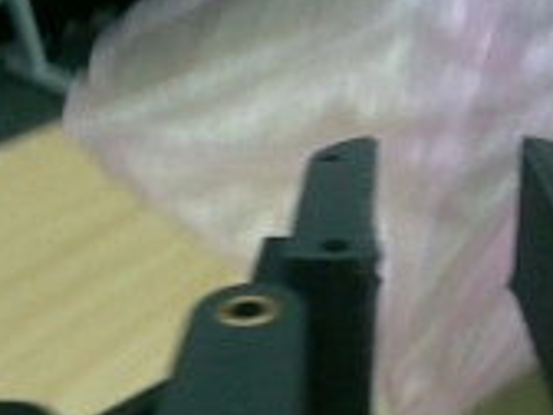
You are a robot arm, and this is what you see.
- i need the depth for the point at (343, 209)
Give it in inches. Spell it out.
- Four inches.
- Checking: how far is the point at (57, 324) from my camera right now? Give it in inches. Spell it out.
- Sixteen inches.
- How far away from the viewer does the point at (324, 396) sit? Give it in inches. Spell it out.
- Three inches.
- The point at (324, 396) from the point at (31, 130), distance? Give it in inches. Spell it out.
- Seventy-nine inches.
